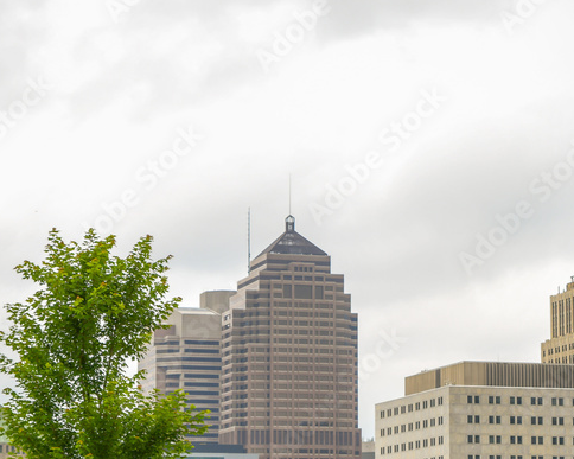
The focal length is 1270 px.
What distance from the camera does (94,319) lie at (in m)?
25.8

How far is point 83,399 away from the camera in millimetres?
25646

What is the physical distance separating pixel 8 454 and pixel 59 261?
466 cm

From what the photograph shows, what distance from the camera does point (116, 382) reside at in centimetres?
2568

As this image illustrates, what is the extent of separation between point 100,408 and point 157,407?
1237 millimetres

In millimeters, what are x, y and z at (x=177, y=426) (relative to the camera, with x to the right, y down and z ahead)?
(-2219, 3984, 25416)

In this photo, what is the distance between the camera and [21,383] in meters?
25.7

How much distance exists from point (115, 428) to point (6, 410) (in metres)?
2.53

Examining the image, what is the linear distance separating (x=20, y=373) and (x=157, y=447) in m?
3.20

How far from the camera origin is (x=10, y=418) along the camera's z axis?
25690 millimetres

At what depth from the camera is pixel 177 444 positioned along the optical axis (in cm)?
2588

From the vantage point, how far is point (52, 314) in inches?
1013

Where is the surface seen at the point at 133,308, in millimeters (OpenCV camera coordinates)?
(-3212, 1665, 26317)

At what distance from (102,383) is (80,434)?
1601 millimetres

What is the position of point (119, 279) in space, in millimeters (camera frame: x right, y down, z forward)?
(-3505, 1044, 26296)

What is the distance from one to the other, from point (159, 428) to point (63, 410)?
2.13 meters

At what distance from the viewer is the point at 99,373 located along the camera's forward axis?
85.8 ft

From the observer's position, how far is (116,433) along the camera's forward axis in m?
25.0
